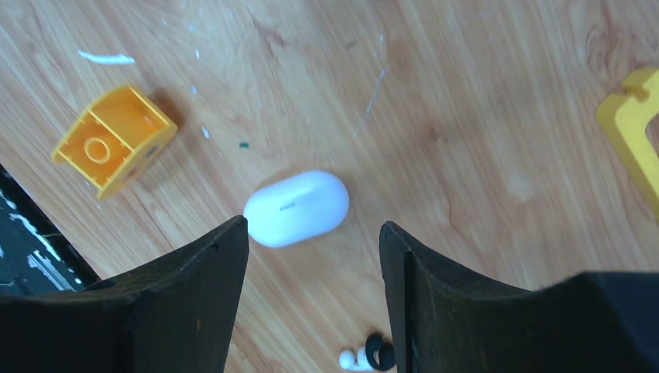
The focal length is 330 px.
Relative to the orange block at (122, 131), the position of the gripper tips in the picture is lower.
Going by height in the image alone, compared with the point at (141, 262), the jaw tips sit higher.
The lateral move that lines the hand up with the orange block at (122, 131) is 99 mm left.
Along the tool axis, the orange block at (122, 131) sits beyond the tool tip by 48 mm.
